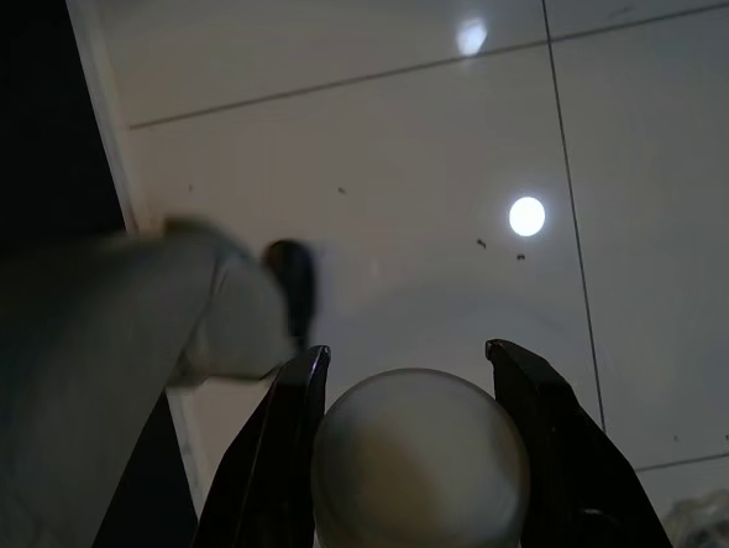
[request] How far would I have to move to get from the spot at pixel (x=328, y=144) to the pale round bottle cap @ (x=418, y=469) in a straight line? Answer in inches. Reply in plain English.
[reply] Somewhere around 23.5 inches.
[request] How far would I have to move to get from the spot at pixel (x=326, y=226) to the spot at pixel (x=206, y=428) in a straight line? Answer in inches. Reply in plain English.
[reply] Somewhere around 12.3 inches.
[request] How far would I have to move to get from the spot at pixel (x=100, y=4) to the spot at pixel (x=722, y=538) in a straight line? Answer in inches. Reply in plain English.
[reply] Somewhere around 42.2 inches.
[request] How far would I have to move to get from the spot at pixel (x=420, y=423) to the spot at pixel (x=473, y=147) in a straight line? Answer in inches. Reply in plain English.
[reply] Somewhere around 23.7 inches.
